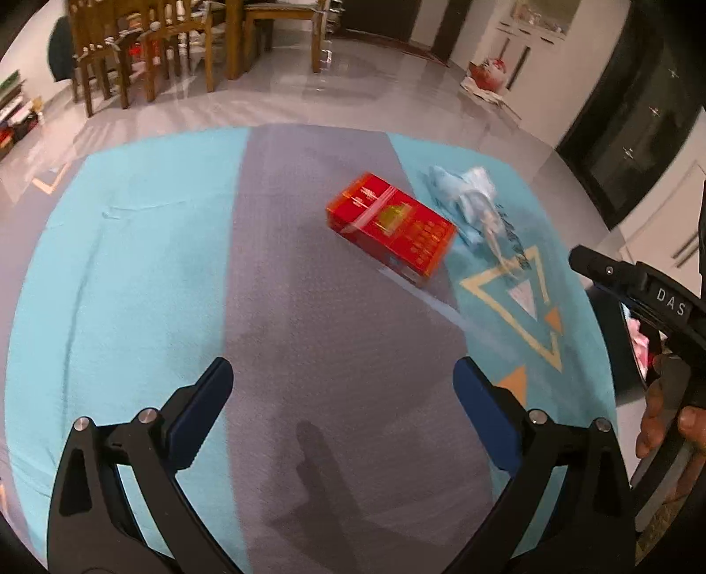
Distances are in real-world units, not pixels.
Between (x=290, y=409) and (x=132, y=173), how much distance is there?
0.272 m

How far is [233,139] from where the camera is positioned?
0.246 m

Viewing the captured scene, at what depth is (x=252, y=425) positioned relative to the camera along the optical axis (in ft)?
0.431

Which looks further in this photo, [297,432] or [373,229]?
[373,229]

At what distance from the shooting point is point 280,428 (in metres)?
0.134

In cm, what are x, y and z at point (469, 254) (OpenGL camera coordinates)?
(11.3, 2.7, -22.4)

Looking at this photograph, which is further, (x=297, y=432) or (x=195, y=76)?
(x=195, y=76)

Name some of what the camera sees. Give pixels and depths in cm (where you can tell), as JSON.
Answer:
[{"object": "crumpled pale blue face mask", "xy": [468, 201], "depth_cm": 20.9}, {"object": "red box", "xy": [392, 228], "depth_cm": 18.8}, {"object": "black trash bin", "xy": [611, 353]}]

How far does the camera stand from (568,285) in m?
0.241

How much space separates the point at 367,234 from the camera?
186 mm

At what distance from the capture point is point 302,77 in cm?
115.7

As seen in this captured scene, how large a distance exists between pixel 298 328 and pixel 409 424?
9.1 cm

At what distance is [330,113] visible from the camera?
3.109 ft

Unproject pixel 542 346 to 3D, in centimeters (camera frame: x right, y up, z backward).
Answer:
(18.0, -5.6, -19.2)

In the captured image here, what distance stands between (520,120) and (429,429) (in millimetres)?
2441

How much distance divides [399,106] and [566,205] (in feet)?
3.468

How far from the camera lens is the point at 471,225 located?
0.220m

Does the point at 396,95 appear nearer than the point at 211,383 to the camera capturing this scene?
No
